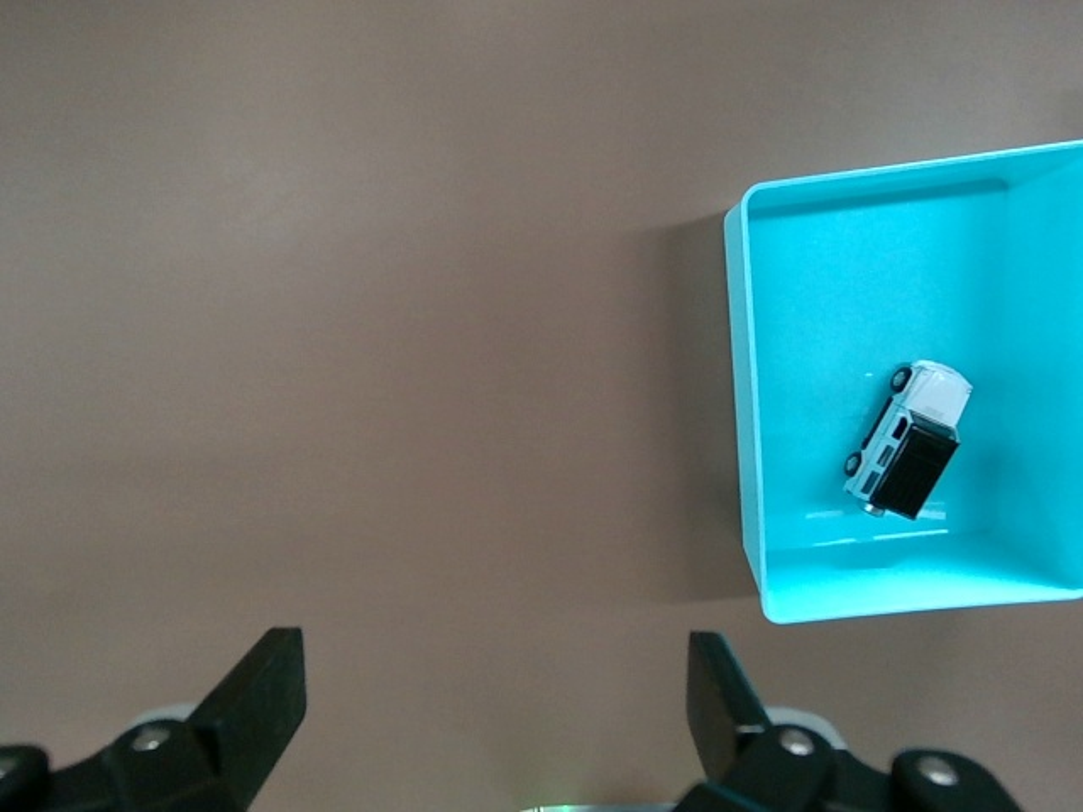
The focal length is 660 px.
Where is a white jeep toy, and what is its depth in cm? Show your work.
Location: (904, 455)
Endpoints: (869, 511), (948, 368)
Apparent size = sqrt((948 - 869)^2 + (511 - 368)^2) = 163 px
True size ≈ 13.1 cm
Depth = focal length * true size / apparent size = 660 * 13.1 / 163 = 53.0 cm
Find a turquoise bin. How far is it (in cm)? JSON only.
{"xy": [863, 271], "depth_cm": 53.1}
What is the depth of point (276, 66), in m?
0.52
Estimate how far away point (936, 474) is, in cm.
52.1
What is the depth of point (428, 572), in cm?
61.0
